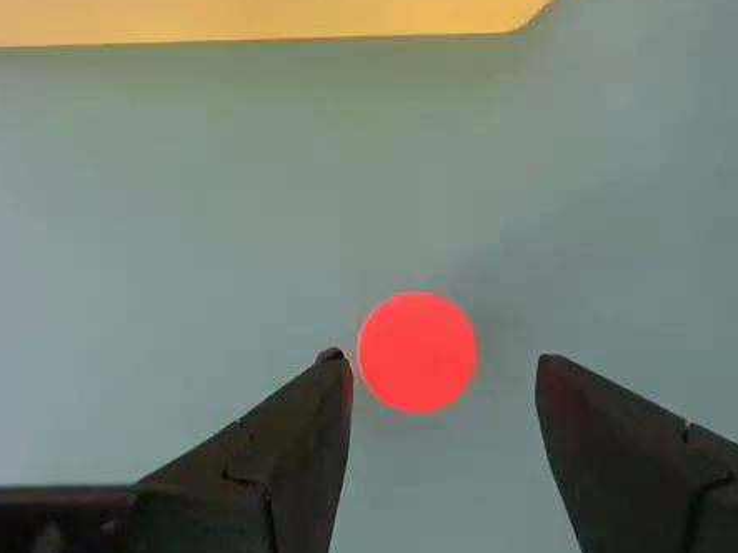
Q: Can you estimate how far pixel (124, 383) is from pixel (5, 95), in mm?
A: 103 mm
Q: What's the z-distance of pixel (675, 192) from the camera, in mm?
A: 185 mm
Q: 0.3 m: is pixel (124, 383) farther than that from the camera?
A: No
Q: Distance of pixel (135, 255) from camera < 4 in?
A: No
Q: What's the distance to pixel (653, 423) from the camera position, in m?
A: 0.072 m
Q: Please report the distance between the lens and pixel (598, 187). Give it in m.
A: 0.185 m
